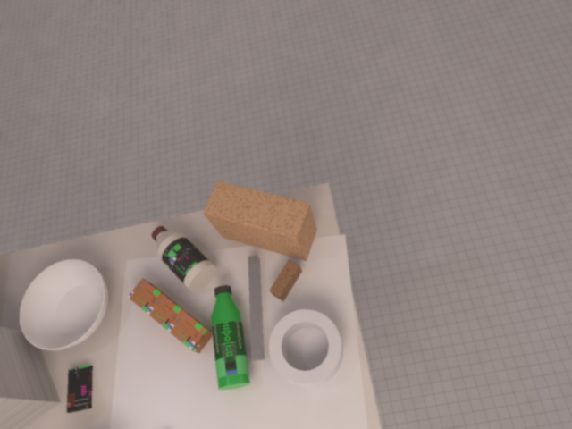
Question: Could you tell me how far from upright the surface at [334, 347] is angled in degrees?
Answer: 90

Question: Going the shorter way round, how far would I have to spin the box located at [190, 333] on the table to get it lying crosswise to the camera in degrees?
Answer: 37

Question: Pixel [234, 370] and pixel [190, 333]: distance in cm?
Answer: 10.2

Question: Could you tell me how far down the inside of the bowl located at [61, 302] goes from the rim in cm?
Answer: 5.3

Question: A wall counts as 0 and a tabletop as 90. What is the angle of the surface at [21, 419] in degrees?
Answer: 0

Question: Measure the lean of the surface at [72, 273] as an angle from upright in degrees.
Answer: 36

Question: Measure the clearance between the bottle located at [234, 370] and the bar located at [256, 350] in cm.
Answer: 0.7

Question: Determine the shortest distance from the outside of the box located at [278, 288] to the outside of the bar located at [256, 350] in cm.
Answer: 2.1

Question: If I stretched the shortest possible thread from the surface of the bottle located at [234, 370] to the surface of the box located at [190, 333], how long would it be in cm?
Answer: 0.5

